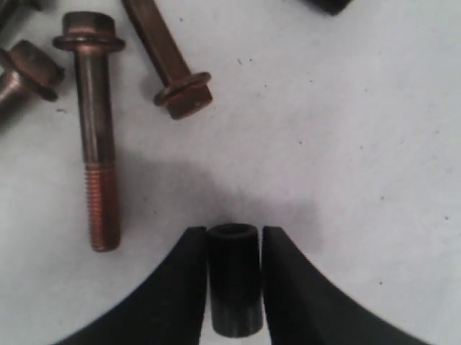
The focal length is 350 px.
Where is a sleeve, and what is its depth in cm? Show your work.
Pixel: (234, 288)
Endpoints: (209, 282), (261, 278)
Apparent span = sqrt((261 - 209)^2 + (282 - 278)^2) = 52 px
Actual span: about 1.6 cm
Depth = focal length * actual span / apparent span = 350 * 1.6 / 52 = 10.8 cm
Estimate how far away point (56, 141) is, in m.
0.107
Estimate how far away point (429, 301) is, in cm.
14.0
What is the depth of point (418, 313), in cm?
13.9
